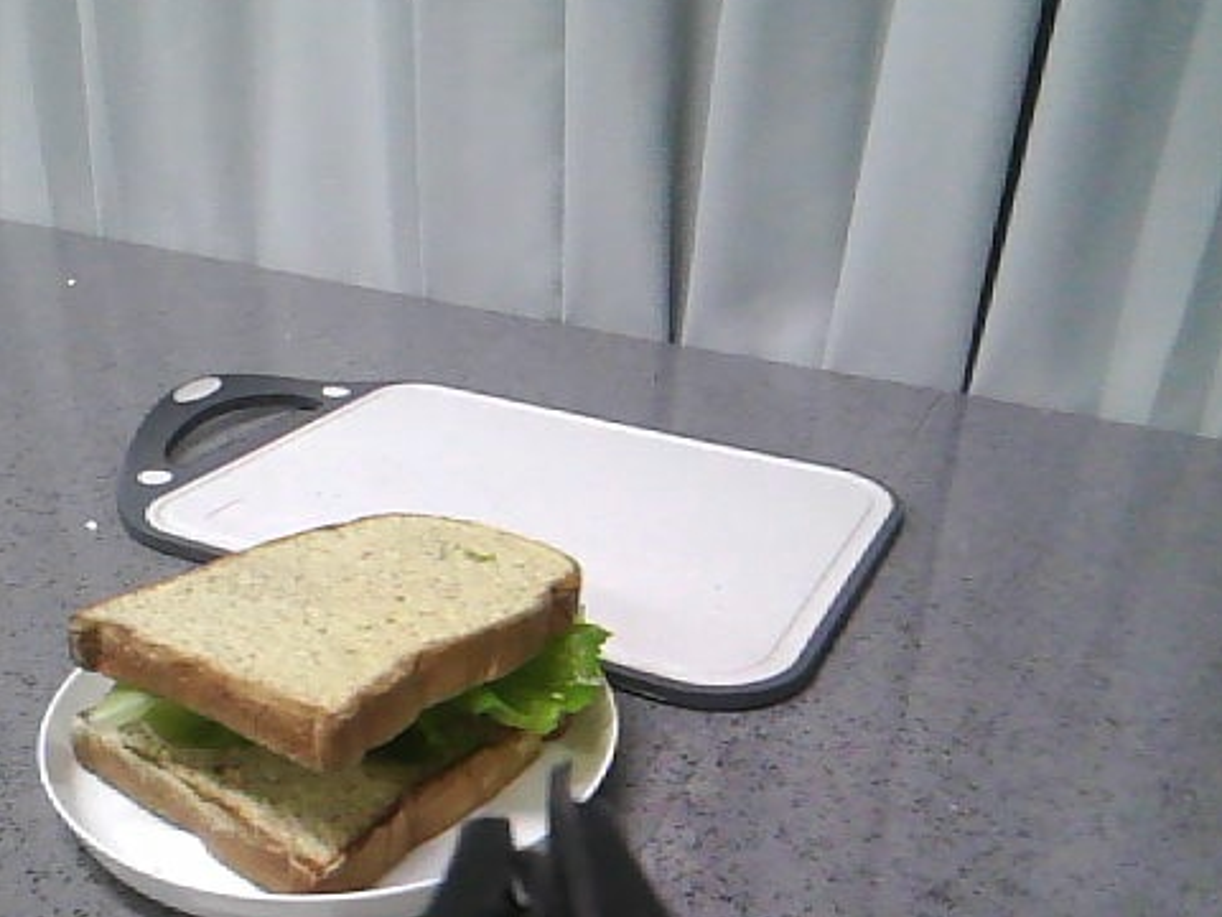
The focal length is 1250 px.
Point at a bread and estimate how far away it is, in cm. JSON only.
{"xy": [283, 638], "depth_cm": 36.4}
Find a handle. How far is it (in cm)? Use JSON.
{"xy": [159, 464], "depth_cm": 62.0}
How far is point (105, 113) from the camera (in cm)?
100.5
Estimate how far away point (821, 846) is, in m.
0.391
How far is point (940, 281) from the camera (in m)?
0.773
